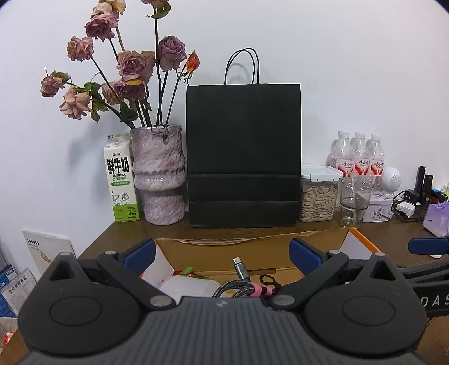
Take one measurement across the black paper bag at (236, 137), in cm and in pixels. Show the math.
Real size: about 25.1 cm
Opposite edges: (186, 137), (300, 137)
Apparent size = 300 - 186 = 114 px
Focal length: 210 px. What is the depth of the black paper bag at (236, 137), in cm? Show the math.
Distance = focal length * real size / apparent size = 210 * 25.1 / 114 = 46.2 cm
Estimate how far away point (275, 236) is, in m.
0.311
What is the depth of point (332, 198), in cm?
47.4
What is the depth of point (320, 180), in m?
0.450
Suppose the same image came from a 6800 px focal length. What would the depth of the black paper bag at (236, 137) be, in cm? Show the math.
Distance = focal length * real size / apparent size = 6800 * 25.1 / 114 = 1497.2 cm
